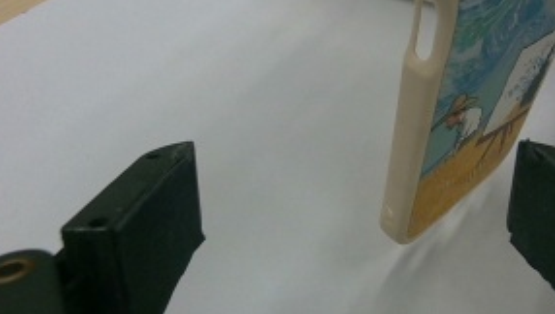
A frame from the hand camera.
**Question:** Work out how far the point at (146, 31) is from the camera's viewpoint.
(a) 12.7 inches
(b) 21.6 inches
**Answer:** a

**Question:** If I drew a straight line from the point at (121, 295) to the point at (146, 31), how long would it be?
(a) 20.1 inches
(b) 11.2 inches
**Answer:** b

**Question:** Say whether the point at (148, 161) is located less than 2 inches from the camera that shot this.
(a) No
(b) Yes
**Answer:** a

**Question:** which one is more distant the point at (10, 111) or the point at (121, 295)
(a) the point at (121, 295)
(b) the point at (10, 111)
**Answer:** b

